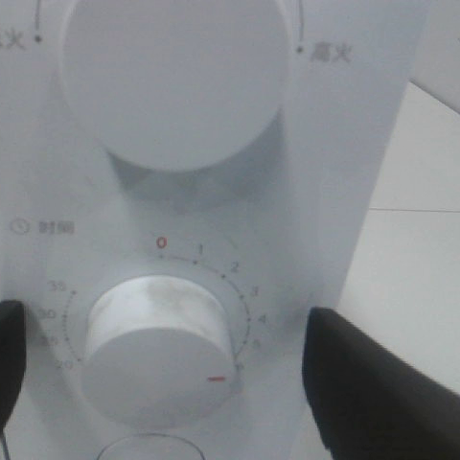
Measured from the fingertips in the gripper frame, the power knob located at <174, 77> lies 0 centimeters right, 7 centimeters up and 2 centimeters back.
The timer knob located at <155, 345> appears at a camera distance of 10 centimeters.
